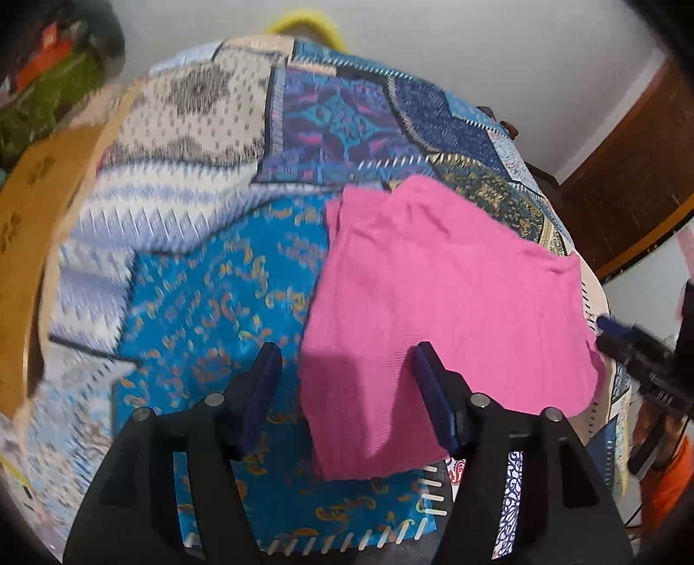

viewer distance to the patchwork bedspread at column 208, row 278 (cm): 19
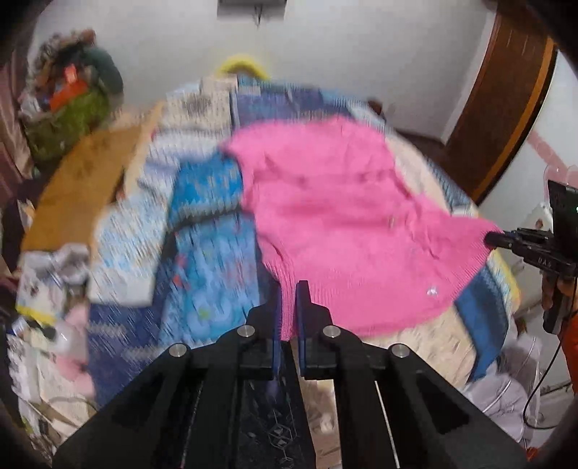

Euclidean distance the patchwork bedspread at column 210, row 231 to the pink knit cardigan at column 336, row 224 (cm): 15
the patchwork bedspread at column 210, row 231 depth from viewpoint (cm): 26
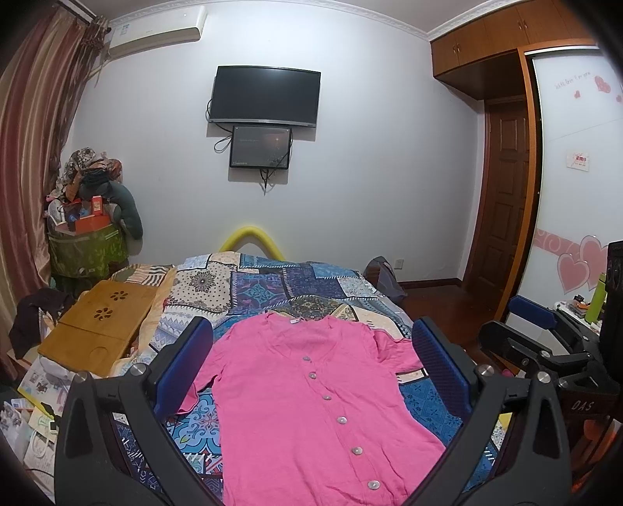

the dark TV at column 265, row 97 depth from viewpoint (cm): 134
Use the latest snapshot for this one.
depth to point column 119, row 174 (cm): 126
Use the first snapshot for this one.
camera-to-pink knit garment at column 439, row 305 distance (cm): 14
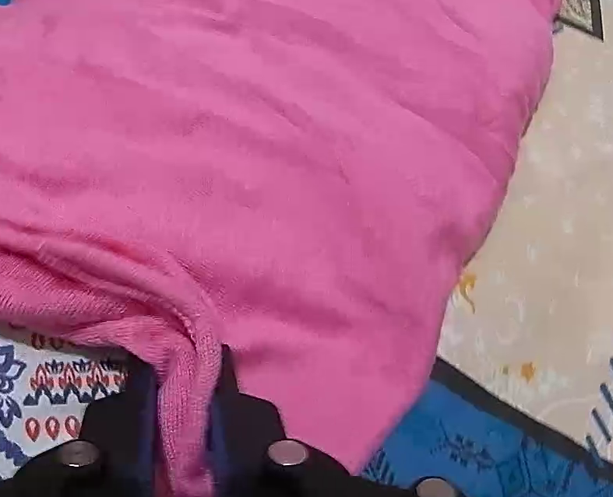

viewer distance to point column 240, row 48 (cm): 16
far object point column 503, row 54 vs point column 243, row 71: point column 503, row 54
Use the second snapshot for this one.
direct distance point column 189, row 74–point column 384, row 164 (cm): 144
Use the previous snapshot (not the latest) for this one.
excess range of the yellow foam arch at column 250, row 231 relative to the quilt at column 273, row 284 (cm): 78
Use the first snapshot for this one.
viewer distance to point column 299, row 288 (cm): 16
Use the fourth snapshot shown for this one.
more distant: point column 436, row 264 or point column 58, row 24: point column 58, row 24
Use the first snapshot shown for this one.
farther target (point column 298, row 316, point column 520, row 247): point column 520, row 247
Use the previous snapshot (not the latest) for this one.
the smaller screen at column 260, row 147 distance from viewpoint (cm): 144
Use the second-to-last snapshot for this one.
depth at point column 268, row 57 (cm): 129
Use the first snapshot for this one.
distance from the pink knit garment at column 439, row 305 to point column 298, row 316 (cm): 8
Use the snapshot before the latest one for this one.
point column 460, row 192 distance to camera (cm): 200
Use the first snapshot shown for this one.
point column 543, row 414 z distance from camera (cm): 6
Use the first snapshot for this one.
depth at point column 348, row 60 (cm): 38
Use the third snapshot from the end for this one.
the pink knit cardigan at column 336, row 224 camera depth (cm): 25
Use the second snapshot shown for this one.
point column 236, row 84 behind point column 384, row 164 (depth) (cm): 26
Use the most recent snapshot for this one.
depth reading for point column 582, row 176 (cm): 18
